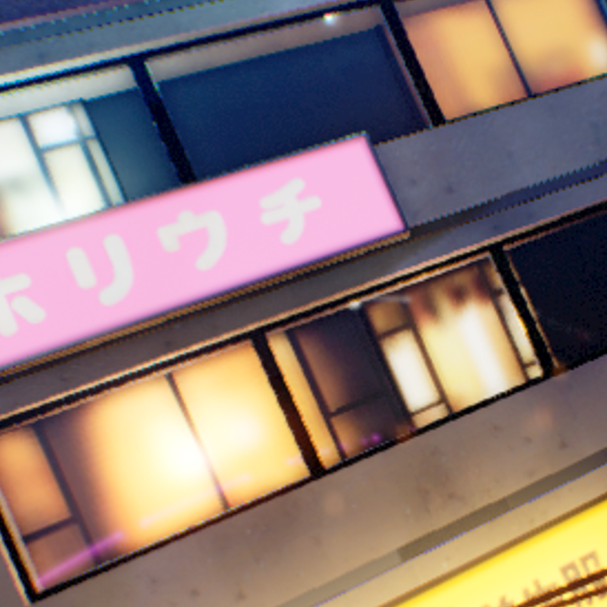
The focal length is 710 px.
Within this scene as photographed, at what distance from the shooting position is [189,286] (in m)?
7.22

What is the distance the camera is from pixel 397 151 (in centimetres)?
792

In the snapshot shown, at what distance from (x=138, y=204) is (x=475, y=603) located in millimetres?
5070

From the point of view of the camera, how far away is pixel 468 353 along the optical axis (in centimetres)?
793

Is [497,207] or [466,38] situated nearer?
[497,207]

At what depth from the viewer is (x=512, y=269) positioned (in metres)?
8.26

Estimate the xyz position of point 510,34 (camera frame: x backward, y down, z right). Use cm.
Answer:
(-916, -329, 264)

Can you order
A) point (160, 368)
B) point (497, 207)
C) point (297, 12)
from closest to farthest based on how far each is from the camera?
point (160, 368) → point (497, 207) → point (297, 12)

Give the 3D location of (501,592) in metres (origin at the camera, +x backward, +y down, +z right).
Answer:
(-6.68, 2.96, 2.01)

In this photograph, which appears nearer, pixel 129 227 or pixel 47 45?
pixel 129 227

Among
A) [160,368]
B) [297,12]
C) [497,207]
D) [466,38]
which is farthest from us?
[466,38]

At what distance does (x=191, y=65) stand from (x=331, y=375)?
363 centimetres

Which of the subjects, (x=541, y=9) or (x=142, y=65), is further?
(x=541, y=9)

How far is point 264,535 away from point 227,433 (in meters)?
1.28

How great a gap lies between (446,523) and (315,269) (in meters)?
2.89

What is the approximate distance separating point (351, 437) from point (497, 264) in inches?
97.8

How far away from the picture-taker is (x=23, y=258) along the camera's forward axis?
7.23 metres

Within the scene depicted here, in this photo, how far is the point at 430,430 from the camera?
7.04 m

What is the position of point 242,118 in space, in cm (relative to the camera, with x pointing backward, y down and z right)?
(-867, -196, -55)

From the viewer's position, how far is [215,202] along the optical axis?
748 cm

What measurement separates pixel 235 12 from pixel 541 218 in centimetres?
380

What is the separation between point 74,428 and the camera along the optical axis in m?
7.55

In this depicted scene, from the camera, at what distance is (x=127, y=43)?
808 centimetres
